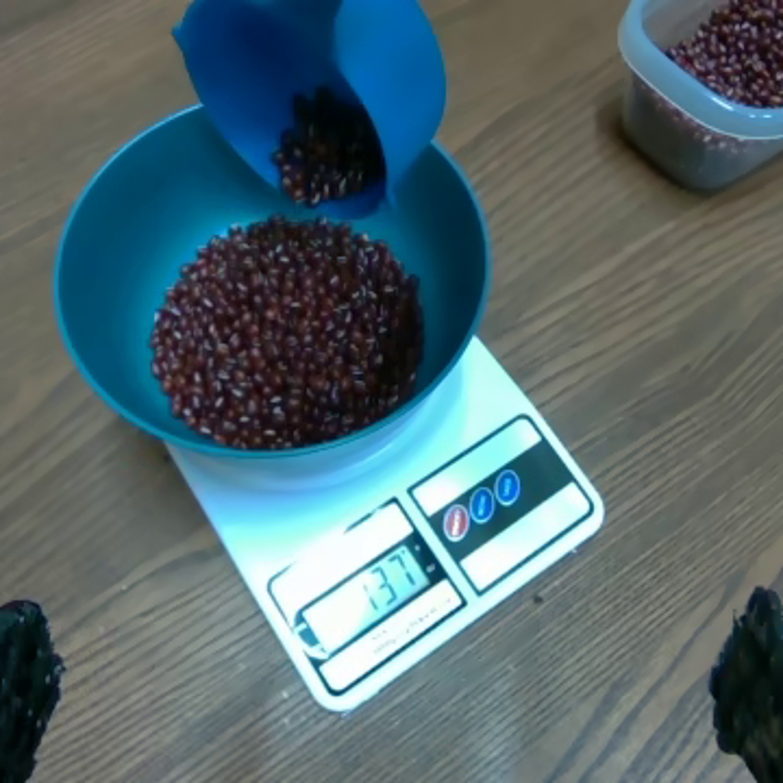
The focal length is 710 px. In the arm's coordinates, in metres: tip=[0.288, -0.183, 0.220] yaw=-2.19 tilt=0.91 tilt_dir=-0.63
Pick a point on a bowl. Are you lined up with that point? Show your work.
Bowl: at (98, 246)
Going straight down, the gripper lands at: (390, 706)
Offset right in the picture: about -0.123 m
Offset up in the picture: about 0.169 m
Picture right, in the arm's axes = (cos(yaw), sin(yaw)) = (cos(-2.19), sin(-2.19)) = (-0.580, -0.814)
Picture up, in the arm's axes = (-sin(yaw), cos(yaw)) = (0.814, -0.580)
Move = offset right * picture right + offset up * picture up = -0.123 * (-0.580, -0.814) + 0.169 * (0.814, -0.580) = (0.209, 0.002) m
Goal = tip + move = (0.288, -0.183) + (0.209, 0.002) = (0.497, -0.181) m
Length of the move = sqrt(0.209^2 + 0.002^2) = 0.209 m
Lined up (within 0.02 m)? 0.209 >= 0.02, so no
